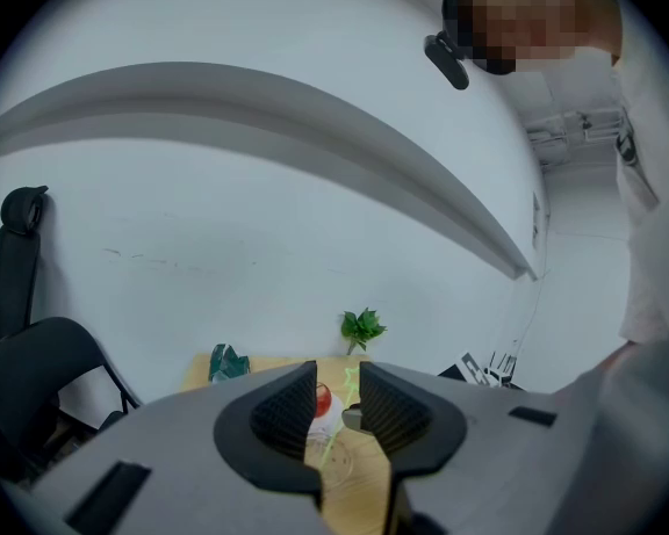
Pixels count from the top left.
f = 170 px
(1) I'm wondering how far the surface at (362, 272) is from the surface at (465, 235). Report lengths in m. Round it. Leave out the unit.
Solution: 0.71
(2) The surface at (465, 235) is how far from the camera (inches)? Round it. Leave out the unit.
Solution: 33
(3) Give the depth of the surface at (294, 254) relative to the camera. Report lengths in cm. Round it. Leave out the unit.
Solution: 53
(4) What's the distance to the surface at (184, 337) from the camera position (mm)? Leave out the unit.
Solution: 432
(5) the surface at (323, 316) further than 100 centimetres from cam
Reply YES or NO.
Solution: NO
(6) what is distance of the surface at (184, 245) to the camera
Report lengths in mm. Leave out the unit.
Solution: 416
